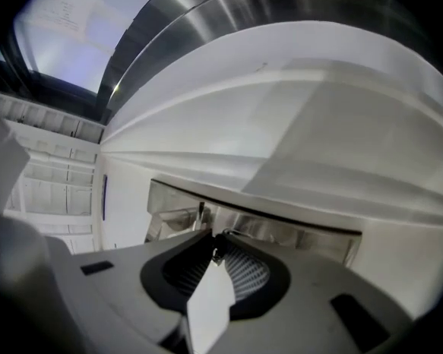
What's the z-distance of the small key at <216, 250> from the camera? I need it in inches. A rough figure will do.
The depth is 4in.
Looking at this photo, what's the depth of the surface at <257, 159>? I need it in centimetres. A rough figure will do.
It's roughly 9cm from the lens.
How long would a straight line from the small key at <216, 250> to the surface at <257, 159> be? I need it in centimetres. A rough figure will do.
Somewhere around 10cm.
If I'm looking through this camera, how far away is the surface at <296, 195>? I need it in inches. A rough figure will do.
Depth: 3in.
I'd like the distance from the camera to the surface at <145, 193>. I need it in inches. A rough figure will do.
That's 9in.
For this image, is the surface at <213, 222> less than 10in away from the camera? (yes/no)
yes
